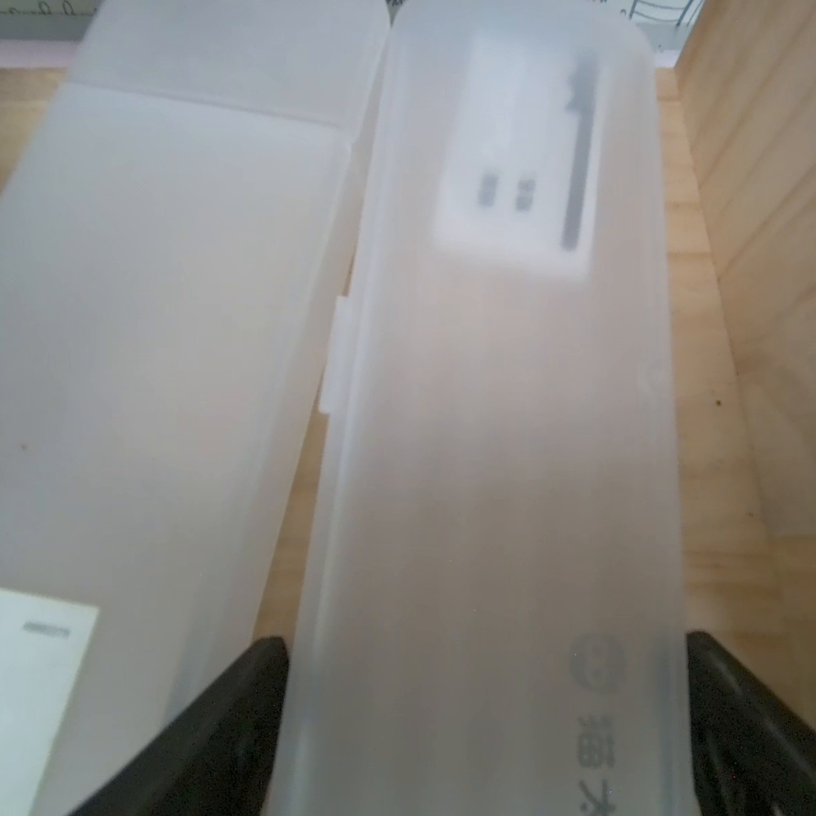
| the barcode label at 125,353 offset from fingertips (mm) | left 72, then up 54, then forward 24 |
